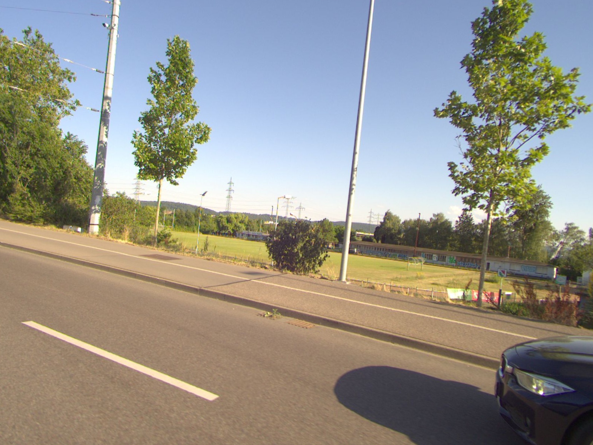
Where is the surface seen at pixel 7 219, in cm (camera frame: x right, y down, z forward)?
(-1665, -15, 2055)

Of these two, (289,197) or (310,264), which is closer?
(310,264)

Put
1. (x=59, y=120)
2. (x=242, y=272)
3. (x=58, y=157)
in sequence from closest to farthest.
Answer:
(x=242, y=272), (x=58, y=157), (x=59, y=120)

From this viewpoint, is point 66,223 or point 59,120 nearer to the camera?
point 66,223

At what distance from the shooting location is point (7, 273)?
23.9ft

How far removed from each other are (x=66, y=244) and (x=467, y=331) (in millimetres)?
13021

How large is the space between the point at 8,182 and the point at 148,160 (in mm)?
15011

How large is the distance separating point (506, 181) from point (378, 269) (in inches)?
2388

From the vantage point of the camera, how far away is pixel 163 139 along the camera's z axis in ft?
48.7

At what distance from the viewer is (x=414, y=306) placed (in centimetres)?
879

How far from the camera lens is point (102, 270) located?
938 centimetres

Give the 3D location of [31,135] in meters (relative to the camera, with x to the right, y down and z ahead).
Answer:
(-18.39, -5.79, 24.97)

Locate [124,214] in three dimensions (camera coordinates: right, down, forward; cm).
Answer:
(-1127, -53, 2379)

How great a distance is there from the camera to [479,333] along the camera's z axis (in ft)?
22.7

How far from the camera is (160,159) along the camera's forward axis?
16.0m

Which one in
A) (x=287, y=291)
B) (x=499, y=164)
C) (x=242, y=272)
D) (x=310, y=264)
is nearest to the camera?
(x=287, y=291)

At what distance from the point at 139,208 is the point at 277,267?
50.7ft

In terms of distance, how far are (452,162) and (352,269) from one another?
5229cm

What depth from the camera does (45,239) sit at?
44.4ft

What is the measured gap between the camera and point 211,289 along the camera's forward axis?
8.09 meters

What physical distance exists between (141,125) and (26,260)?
8367 mm

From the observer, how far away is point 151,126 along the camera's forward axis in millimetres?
16162
